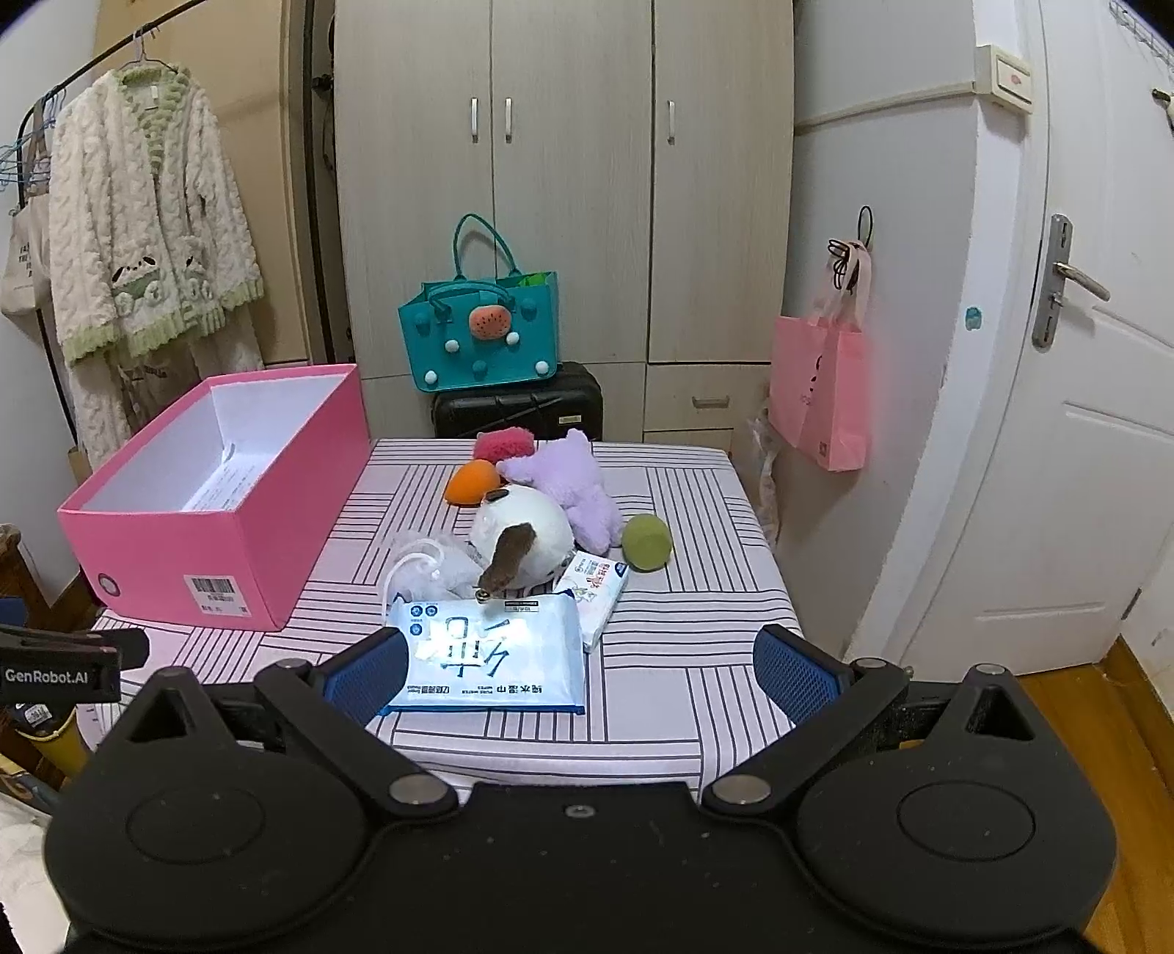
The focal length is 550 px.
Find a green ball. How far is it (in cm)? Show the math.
Location: (646, 543)
Edges: (641, 513), (651, 572)
Size in the image = sqrt((651 - 641)^2 + (572 - 513)^2) = 60 px
Real size ≈ 4.7 cm
Depth = focal length * real size / size in the image = 550 * 4.7 / 60 = 43.1 cm
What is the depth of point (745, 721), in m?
0.309
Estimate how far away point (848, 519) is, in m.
1.000
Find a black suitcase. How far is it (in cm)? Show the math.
Location: (516, 398)
Edges: (431, 401), (602, 401)
Size in the image = 602 - 431 = 171 px
Real size ≈ 35.3 cm
Depth = focal length * real size / size in the image = 550 * 35.3 / 171 = 113.5 cm
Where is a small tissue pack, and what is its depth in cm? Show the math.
Location: (593, 585)
Edges: (555, 582), (613, 610)
Size in the image = sqrt((613 - 555)^2 + (610 - 582)^2) = 64 px
Real size ≈ 4.6 cm
Depth = focal length * real size / size in the image = 550 * 4.6 / 64 = 39.5 cm
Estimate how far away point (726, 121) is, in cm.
98.0
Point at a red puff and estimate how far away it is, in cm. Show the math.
Location: (502, 441)
Edges: (472, 451), (534, 439)
Size in the image = sqrt((534 - 472)^2 + (451 - 439)^2) = 63 px
Real size ≈ 6.0 cm
Depth = focal length * real size / size in the image = 550 * 6.0 / 63 = 52.4 cm
